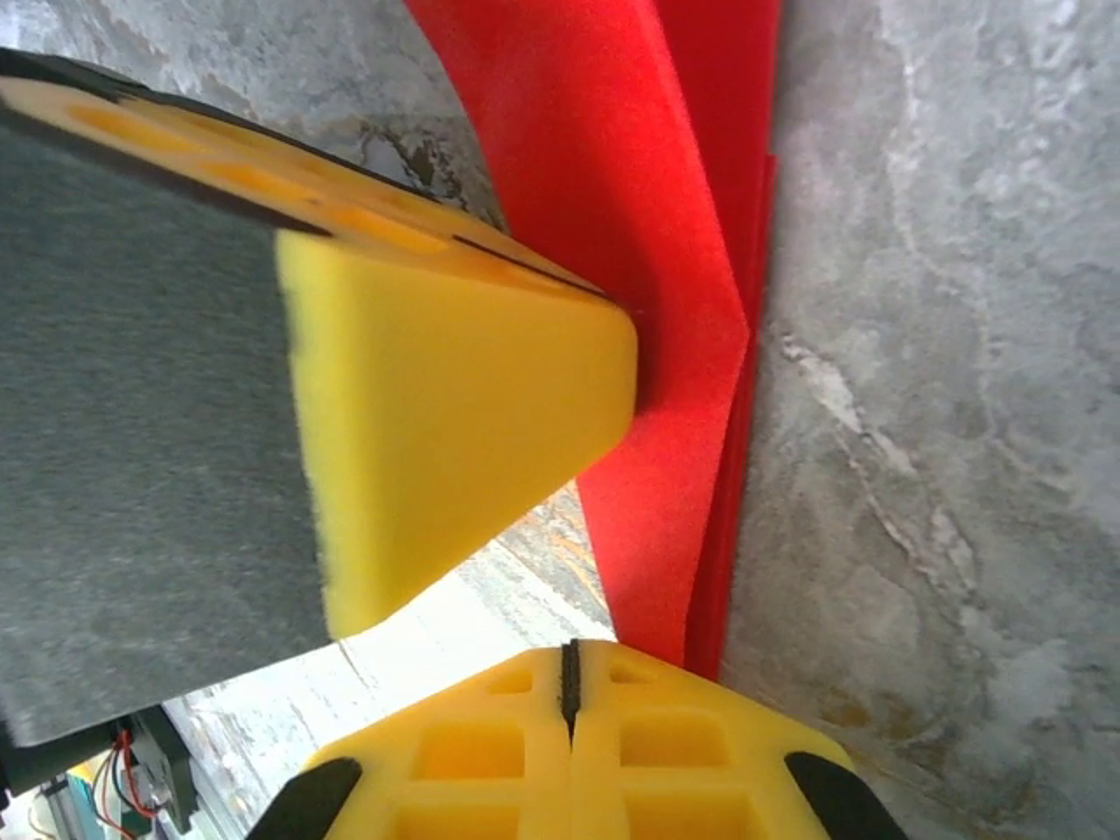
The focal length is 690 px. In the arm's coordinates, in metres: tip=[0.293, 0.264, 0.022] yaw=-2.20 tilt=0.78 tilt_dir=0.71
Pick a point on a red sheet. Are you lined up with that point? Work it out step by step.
Red sheet: pixel (620, 112)
Going straight down, the gripper lands at: (615, 648)
Gap right in the picture ≈ 0.005 m
Gap up in the picture ≈ 0.071 m
Picture right, in the arm's axes = (cos(yaw), sin(yaw)) = (cos(-2.20), sin(-2.20)) = (-0.589, -0.808)
Picture up, in the arm's axes = (-sin(yaw), cos(yaw)) = (0.808, -0.589)
Move = gap right * picture right + gap up * picture up = 0.005 * (-0.589, -0.808) + 0.071 * (0.808, -0.589) = (0.054, -0.046) m
New position = tip + move = (0.293, 0.264) + (0.054, -0.046) = (0.347, 0.218) m
Distance to move = sqrt(0.054^2 + (-0.046)^2) = 0.071 m
Lined up (within 0.02 m)? 0.071 >= 0.02, so no
